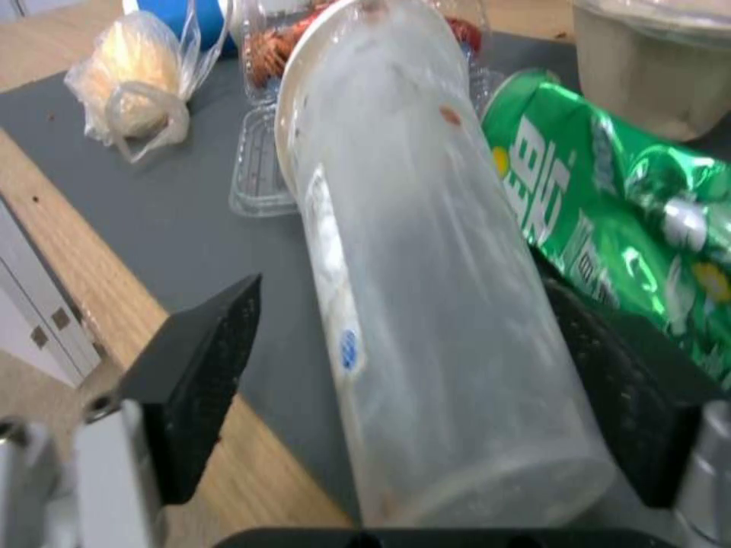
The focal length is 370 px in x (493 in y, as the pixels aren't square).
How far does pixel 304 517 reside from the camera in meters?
0.124

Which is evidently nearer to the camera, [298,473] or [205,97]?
[298,473]

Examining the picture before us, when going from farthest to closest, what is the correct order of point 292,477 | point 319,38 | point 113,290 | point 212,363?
point 113,290
point 319,38
point 292,477
point 212,363

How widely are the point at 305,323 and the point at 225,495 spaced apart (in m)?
0.066

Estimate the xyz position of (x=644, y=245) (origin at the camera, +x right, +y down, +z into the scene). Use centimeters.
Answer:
(10.5, -0.8, 13.8)

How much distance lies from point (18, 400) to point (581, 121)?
1594 millimetres

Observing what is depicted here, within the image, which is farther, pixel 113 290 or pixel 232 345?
pixel 113 290

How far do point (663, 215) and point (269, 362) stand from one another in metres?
0.159

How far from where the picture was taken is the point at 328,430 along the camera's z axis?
14.2 cm

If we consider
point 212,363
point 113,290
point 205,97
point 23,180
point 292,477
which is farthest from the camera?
point 205,97

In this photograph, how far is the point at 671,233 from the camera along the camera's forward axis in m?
0.128

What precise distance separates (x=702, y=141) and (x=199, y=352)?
323mm

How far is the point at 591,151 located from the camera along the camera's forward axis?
152mm

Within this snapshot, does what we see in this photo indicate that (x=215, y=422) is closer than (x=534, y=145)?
Yes

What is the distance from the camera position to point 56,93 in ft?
1.299

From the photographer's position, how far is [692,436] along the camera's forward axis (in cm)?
7.6

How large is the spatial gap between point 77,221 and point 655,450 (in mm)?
309

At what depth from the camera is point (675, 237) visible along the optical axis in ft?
0.416

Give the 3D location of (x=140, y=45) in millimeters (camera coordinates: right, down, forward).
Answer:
(-190, -144, 306)

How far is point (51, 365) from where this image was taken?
1.146 metres

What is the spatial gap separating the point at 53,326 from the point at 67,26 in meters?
0.780

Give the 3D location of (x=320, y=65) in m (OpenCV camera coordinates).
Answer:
(-0.020, -0.067, 0.158)

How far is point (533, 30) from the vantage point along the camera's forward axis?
40.6cm
